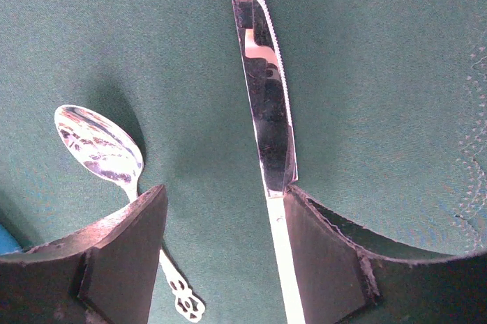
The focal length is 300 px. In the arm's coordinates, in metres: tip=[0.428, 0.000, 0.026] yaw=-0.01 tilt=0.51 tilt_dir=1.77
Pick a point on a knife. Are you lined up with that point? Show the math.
Knife: pixel (259, 47)
Where the gripper would land: (227, 180)
Error right in the image ~ 0.014 m
Error up in the image ~ 0.067 m
Image right, in the arm's axes = (cos(yaw), sin(yaw)) = (cos(-0.01), sin(-0.01)) = (1.000, -0.010)
Image up, in the arm's axes = (-sin(yaw), cos(yaw)) = (0.010, 1.000)
Move = error right * image right + error up * image up = 0.014 * (1.000, -0.010) + 0.067 * (0.010, 1.000) = (0.015, 0.067) m
New position = tip + move = (0.428, 0.000) + (0.015, 0.067) = (0.443, 0.067) m
Length of the move = sqrt(0.015**2 + 0.067**2) = 0.069 m
Lined up (within 0.02 m)? 0.069 >= 0.02, so no
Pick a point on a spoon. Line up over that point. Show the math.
Spoon: pixel (99, 143)
Where the gripper would land: (227, 180)
Error right in the image ~ -0.059 m
Error up in the image ~ 0.025 m
Image right, in the arm's axes = (cos(yaw), sin(yaw)) = (cos(-0.01), sin(-0.01)) = (1.000, -0.010)
Image up, in the arm's axes = (-sin(yaw), cos(yaw)) = (0.010, 1.000)
Move = error right * image right + error up * image up = -0.059 * (1.000, -0.010) + 0.025 * (0.010, 1.000) = (-0.059, 0.026) m
New position = tip + move = (0.428, 0.000) + (-0.059, 0.026) = (0.369, 0.026) m
Length of the move = sqrt((-0.059)**2 + 0.026**2) = 0.064 m
Lined up before moving (within 0.02 m)? 0.064 >= 0.02, so no
